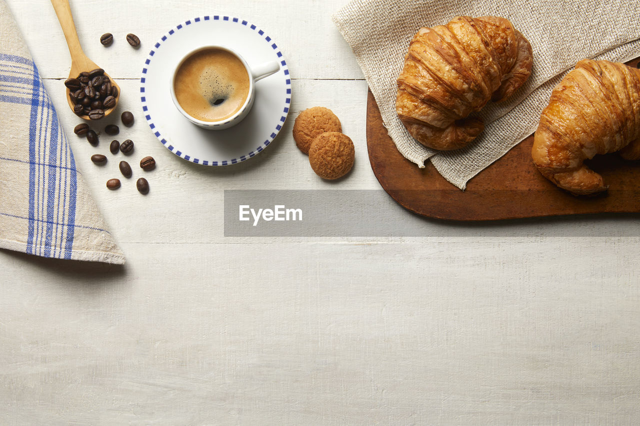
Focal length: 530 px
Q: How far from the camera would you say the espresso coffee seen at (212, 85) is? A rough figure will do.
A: The camera is 19 in from the espresso coffee seen at (212, 85).
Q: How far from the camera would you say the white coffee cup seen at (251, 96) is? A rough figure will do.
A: The camera is 19 in from the white coffee cup seen at (251, 96).
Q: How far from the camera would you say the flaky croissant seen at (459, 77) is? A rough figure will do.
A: The camera is 19 in from the flaky croissant seen at (459, 77).
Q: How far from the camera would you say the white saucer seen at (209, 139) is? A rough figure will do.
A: The camera is 20 in from the white saucer seen at (209, 139).
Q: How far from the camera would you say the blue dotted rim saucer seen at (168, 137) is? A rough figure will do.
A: The camera is 20 in from the blue dotted rim saucer seen at (168, 137).
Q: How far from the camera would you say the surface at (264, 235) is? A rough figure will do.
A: The camera is 22 in from the surface at (264, 235).
